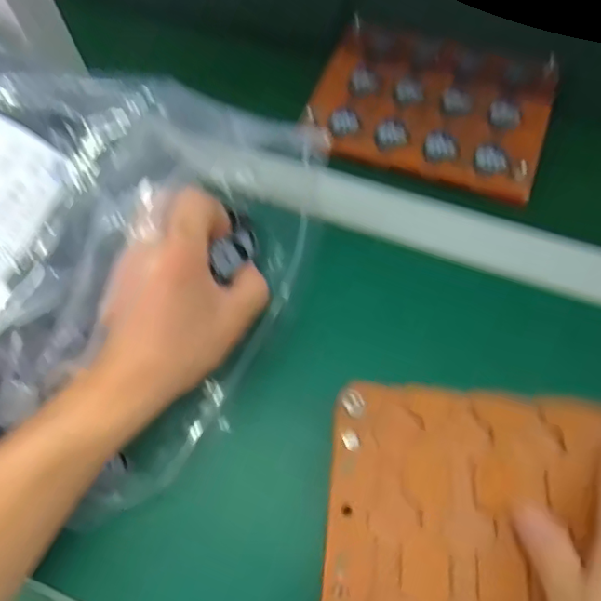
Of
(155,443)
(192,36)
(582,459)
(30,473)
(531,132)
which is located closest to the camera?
(30,473)

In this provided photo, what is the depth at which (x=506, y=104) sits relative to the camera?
0.449 meters

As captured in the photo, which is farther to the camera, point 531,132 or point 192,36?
point 192,36

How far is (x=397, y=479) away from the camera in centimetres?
31.7

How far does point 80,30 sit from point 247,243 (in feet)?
1.161

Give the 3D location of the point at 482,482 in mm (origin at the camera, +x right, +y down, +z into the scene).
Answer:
(103, 103, 310)

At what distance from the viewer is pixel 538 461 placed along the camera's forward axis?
31.2 cm

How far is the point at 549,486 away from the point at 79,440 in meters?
0.255

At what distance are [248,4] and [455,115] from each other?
300 millimetres

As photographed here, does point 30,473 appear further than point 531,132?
No

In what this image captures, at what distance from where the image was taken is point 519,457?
1.033 feet

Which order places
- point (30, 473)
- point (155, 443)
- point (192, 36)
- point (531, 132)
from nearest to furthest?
point (30, 473), point (155, 443), point (531, 132), point (192, 36)

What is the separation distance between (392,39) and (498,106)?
4.48 inches

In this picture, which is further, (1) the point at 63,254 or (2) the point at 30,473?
(1) the point at 63,254

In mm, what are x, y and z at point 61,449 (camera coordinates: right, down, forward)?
(-124, 78, 284)

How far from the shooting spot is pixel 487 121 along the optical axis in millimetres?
442

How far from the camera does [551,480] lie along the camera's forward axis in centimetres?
30.3

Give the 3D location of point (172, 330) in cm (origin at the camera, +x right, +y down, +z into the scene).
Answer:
(-7.1, 1.7, 30.2)

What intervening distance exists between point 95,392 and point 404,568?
192 mm

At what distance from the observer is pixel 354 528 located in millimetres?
306

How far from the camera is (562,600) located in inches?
10.13

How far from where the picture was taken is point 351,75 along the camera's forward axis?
0.470 meters

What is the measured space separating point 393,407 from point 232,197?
199 millimetres
